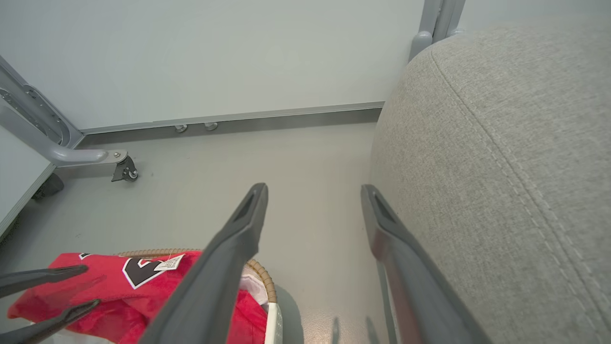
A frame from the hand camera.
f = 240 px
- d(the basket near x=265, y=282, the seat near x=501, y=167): 262 millimeters.
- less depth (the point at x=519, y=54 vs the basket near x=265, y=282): The point at x=519, y=54.
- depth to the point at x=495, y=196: 136 millimeters.
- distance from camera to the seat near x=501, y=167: 139 millimeters.
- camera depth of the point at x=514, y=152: 138 millimeters.
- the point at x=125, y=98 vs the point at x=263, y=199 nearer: The point at x=263, y=199.
